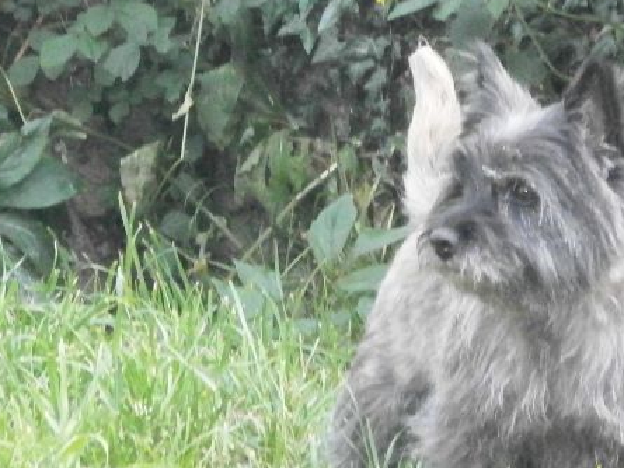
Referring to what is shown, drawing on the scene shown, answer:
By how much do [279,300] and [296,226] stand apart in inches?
34.0

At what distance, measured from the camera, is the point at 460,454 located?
3.54 meters

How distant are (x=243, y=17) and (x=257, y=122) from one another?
0.37 metres

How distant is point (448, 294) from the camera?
3718mm

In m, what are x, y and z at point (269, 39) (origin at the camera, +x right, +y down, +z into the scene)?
(-0.15, -0.69, 6.17)

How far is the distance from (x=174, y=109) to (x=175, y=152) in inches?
5.9

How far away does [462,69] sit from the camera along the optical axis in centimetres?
537

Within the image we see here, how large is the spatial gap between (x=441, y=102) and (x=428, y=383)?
636 mm

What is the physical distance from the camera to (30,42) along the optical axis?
6061mm

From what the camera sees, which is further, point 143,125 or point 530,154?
point 143,125

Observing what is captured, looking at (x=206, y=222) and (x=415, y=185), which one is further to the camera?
(x=206, y=222)

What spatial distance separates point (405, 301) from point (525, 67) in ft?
5.24

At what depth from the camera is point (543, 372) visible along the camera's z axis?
11.3 feet

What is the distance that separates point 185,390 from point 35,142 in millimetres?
1900

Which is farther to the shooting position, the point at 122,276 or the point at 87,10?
the point at 87,10

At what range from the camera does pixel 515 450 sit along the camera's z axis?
350 cm

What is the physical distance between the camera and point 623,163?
138 inches

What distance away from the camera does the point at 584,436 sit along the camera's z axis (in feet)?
11.3

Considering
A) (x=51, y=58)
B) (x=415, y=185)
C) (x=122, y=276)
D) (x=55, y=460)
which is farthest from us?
(x=51, y=58)

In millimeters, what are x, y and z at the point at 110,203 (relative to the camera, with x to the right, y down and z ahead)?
(-711, -106, 6137)

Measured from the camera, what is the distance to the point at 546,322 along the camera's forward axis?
11.3 ft

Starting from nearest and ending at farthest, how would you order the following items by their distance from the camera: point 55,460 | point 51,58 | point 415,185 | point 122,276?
point 55,460 → point 415,185 → point 122,276 → point 51,58

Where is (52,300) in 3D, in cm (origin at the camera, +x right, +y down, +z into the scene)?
(-73, 19, 491)
